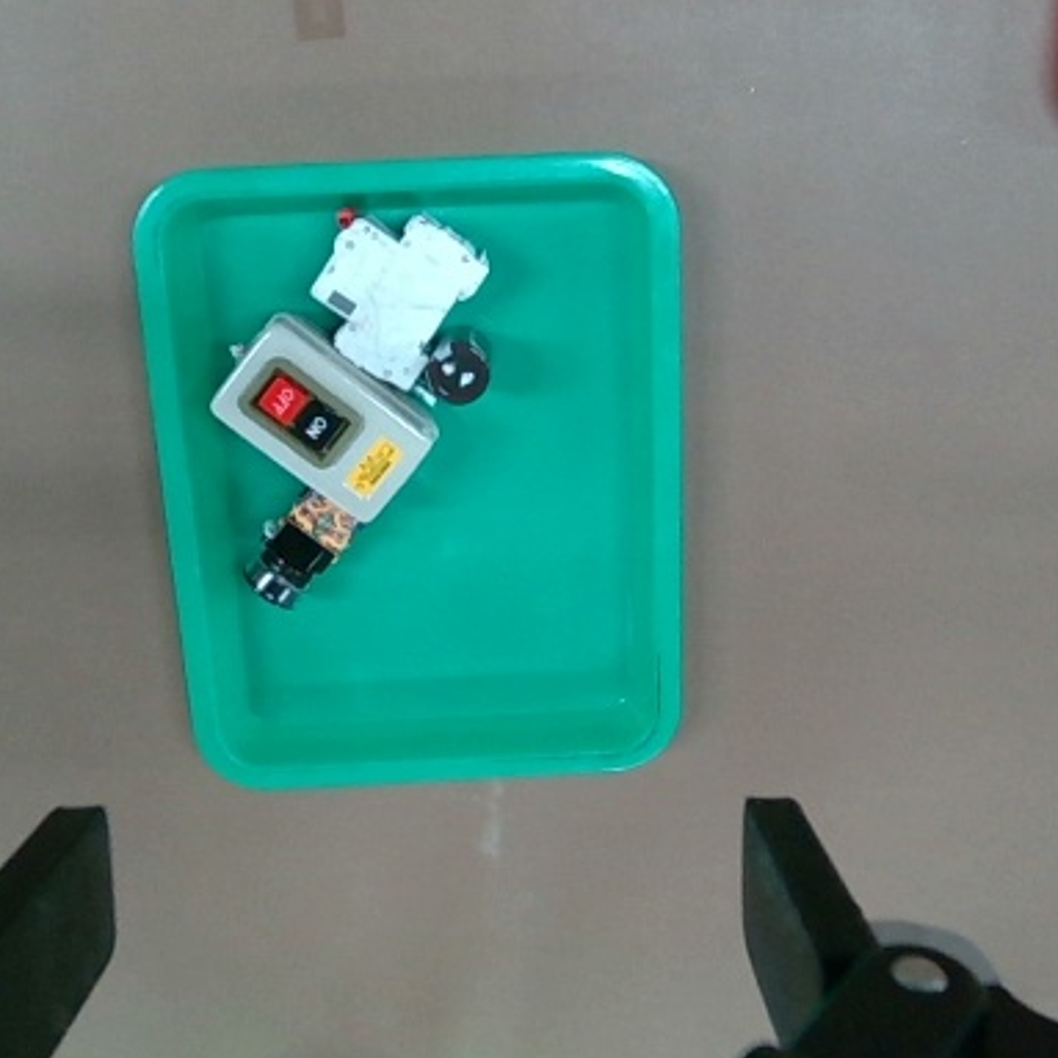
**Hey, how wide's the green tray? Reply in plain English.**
I'd say 26.2 cm.

